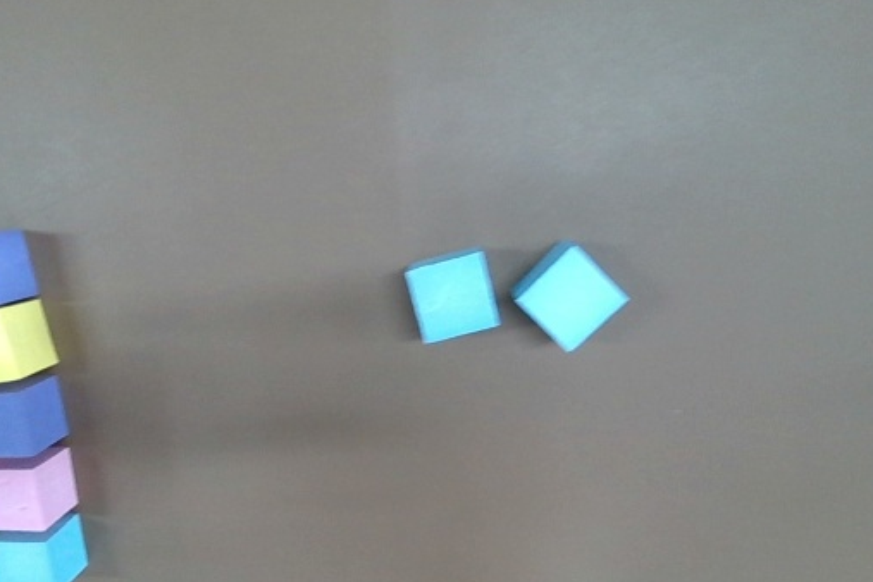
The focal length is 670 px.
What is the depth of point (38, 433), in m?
0.601
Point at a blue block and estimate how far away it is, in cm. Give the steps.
Position in the image: (567, 293)
Opposite edges: (540, 324), (597, 267)
Span in pixels = √((597 − 540)² + (324 − 267)²) = 81 px
Actual span ≈ 6.1 cm
Depth = focal length × actual span / span in pixels = 670 × 6.1 / 81 = 50.5 cm
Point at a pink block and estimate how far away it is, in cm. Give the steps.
Position in the image: (23, 493)
Opposite edges: (20, 459), (33, 530)
Span in pixels = √((33 − 20)² + (530 − 459)²) = 72 px
Actual span ≈ 6.8 cm
Depth = focal length × actual span / span in pixels = 670 × 6.8 / 72 = 63.3 cm
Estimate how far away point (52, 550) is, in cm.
62.6
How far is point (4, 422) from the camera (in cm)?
58.5
